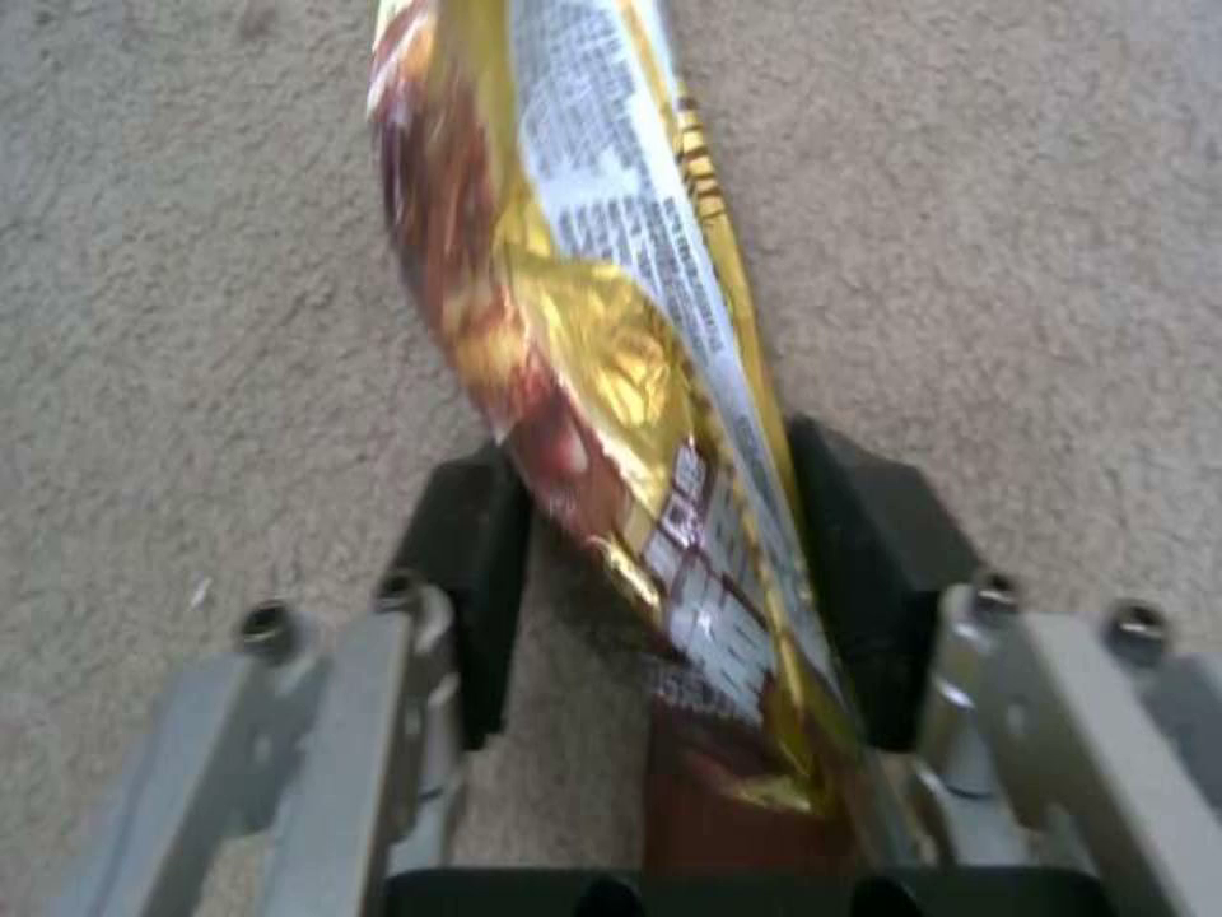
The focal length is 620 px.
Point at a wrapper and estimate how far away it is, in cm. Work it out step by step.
Position in the image: (528, 288)
Endpoints: (502, 442), (763, 367)
Span in pixels = sqrt((763 - 502)^2 + (442 - 367)^2) = 272 px
Actual span: about 4.9 cm
Distance = focal length * actual span / span in pixels = 620 * 4.9 / 272 = 11.2 cm
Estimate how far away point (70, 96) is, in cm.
17.0
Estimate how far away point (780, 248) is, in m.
0.15
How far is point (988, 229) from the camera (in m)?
0.15
